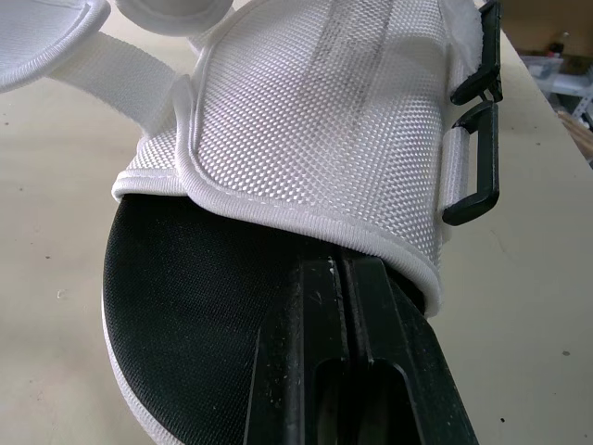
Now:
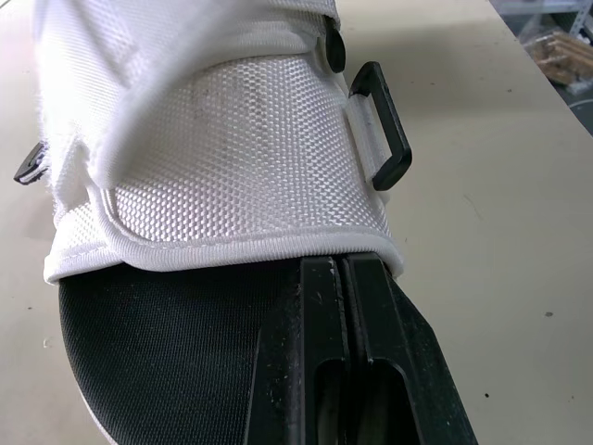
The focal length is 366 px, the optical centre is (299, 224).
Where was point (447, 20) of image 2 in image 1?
hidden
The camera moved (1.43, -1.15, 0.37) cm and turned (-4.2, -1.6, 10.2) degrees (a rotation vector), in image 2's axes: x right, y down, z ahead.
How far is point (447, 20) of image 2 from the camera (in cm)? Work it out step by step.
Same point in image 1: hidden, so can't triangulate
Depth ~ 22.7 cm
